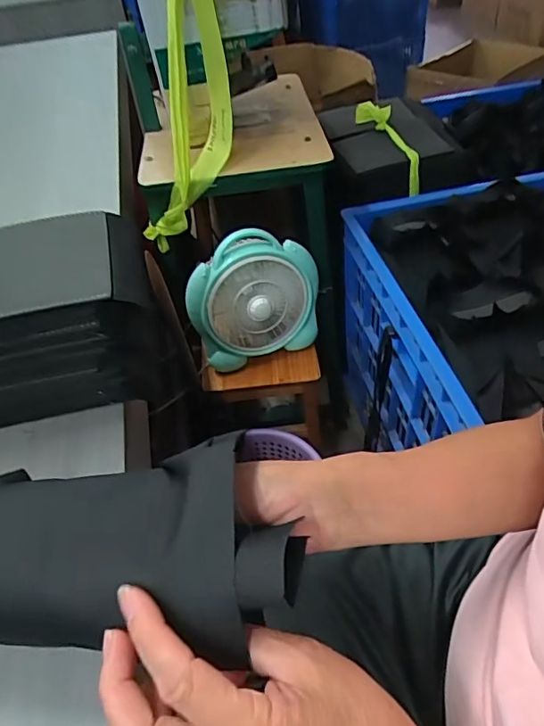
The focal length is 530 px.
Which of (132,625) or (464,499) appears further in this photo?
(464,499)

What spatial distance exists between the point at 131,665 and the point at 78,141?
144.8 cm

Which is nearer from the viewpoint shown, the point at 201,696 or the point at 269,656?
the point at 201,696

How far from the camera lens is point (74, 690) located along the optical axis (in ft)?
1.182

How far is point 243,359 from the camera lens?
0.977 metres

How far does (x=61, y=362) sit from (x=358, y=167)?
2.589ft

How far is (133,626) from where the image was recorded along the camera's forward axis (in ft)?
0.759

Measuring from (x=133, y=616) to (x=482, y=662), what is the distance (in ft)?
0.872

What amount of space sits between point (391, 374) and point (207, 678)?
794 millimetres

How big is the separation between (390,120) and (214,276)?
589 mm

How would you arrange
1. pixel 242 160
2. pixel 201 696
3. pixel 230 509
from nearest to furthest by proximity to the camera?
pixel 201 696
pixel 230 509
pixel 242 160

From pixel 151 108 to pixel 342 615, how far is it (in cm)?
103.1

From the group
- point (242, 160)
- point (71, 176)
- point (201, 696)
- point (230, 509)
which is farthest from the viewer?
point (71, 176)

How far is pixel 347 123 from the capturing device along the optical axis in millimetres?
1166

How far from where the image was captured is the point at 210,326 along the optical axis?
0.942 m

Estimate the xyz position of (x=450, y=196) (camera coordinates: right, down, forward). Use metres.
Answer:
(0.349, -0.325, 1.028)

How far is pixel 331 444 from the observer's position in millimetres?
1410

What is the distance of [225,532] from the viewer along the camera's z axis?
26.3cm

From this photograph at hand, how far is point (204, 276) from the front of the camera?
886 millimetres

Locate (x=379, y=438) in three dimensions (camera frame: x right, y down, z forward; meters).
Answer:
(0.236, 0.165, 1.156)

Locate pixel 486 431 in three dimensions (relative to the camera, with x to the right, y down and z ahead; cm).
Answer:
(16.1, 5.1, 39.5)

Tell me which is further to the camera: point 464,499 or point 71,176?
point 71,176

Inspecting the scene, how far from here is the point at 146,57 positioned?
96.5 centimetres
